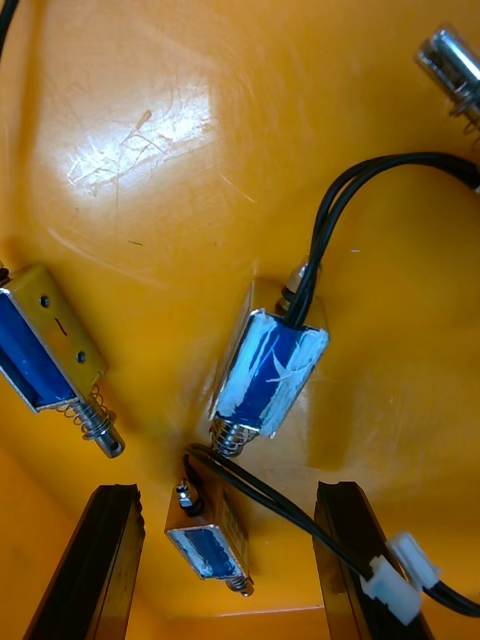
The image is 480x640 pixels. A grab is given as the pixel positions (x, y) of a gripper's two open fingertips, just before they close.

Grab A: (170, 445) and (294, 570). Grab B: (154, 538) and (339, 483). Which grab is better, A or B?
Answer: B

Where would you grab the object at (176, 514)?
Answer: [[134, 497], [294, 532]]

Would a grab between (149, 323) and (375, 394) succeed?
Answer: Yes

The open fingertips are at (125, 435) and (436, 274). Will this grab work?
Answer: No

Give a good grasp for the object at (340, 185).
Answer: [[194, 282], [366, 353]]

